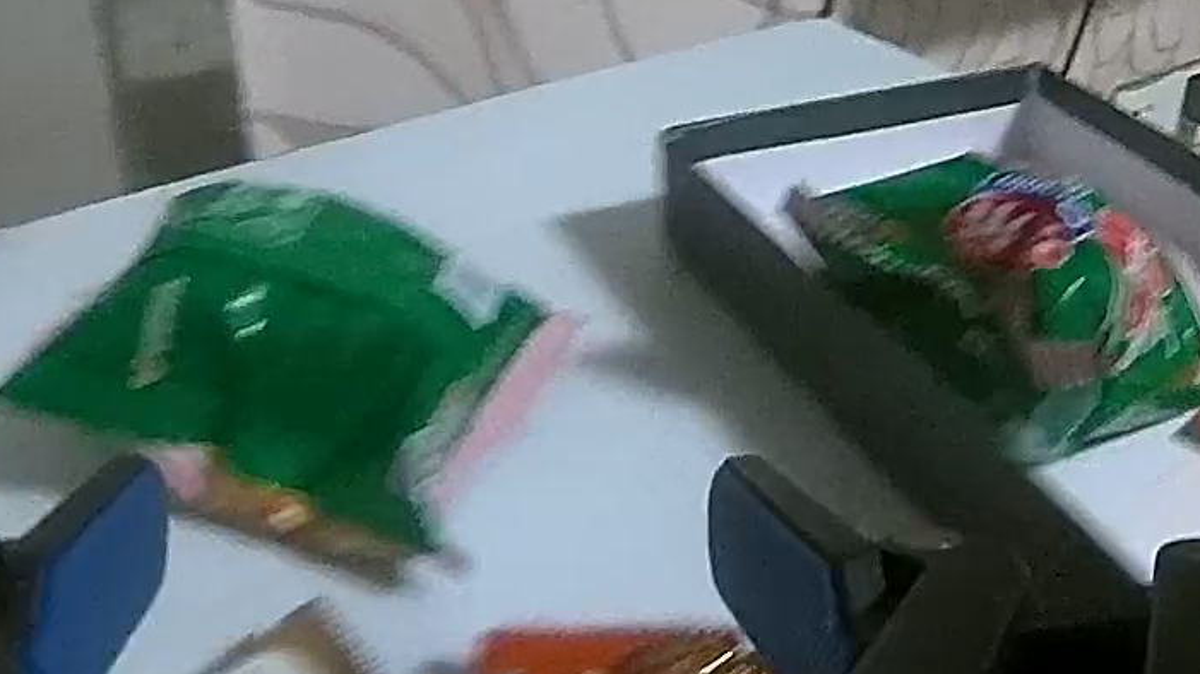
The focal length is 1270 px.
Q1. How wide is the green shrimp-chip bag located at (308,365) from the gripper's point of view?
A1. I'd estimate 0.098m.

